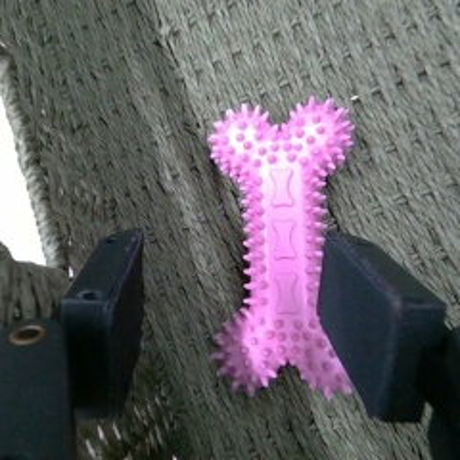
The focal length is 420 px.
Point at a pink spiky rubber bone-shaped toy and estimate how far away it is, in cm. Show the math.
Location: (276, 158)
Edge pixels: (279, 366), (280, 125)
Size in pixels = √((280 - 279)² + (366 - 125)²) = 241 px
Actual size ≈ 9.6 cm
Depth = focal length · actual size / size in pixels = 420 · 9.6 / 241 = 16.7 cm
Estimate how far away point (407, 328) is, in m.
0.07
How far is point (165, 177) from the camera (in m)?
0.20
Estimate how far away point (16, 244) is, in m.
0.22
